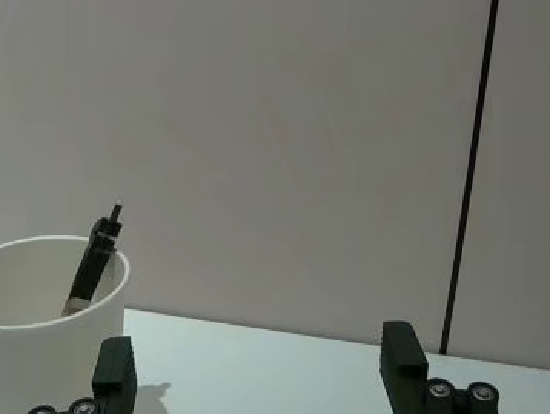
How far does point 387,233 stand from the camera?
404 millimetres

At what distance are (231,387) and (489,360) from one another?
0.581 ft

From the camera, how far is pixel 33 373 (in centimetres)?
26.6

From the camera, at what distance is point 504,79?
34.8cm

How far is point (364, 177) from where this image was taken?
392 millimetres

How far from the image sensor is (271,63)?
37.4 cm

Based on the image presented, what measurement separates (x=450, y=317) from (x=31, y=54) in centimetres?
34.0

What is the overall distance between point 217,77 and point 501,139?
17.8 centimetres

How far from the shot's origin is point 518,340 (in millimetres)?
416

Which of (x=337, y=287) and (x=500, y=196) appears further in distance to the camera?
(x=337, y=287)

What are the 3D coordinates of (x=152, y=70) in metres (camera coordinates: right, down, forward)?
(-0.081, -0.091, 0.393)

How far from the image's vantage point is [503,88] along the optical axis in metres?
0.351

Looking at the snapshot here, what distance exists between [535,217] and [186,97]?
23.2 centimetres

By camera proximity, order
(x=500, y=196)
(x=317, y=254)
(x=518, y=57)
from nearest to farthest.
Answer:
(x=518, y=57) < (x=500, y=196) < (x=317, y=254)

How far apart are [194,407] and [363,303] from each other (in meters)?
0.134

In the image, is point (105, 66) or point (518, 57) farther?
point (105, 66)

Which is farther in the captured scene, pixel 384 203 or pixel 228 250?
pixel 228 250

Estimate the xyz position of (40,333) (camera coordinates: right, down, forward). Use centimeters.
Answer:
(-10.1, 5.4, 25.8)

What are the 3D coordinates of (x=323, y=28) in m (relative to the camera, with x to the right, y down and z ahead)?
(0.029, -0.107, 0.358)

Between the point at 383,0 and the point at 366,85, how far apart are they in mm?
51

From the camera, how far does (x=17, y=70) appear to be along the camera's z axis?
41.5cm

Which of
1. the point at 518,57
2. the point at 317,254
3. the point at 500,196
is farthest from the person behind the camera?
the point at 317,254

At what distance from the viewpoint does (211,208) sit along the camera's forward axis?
1.398ft
